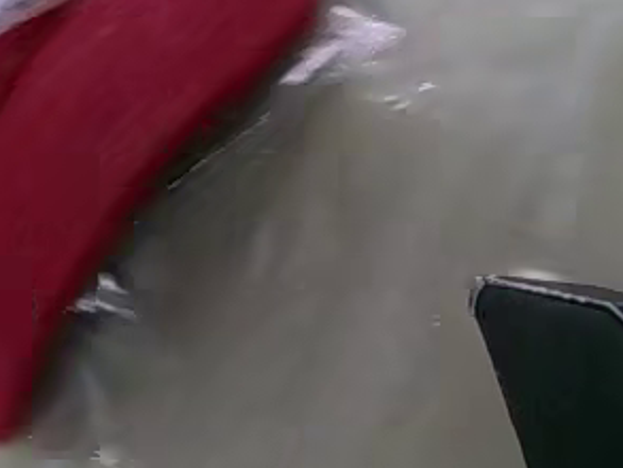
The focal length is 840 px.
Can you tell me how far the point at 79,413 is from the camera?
16.5 centimetres

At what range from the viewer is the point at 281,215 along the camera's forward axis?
6.12 inches

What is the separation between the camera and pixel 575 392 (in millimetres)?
90

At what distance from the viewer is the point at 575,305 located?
3.51 inches

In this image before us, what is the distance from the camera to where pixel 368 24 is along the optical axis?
0.533ft

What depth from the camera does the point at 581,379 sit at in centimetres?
8.8
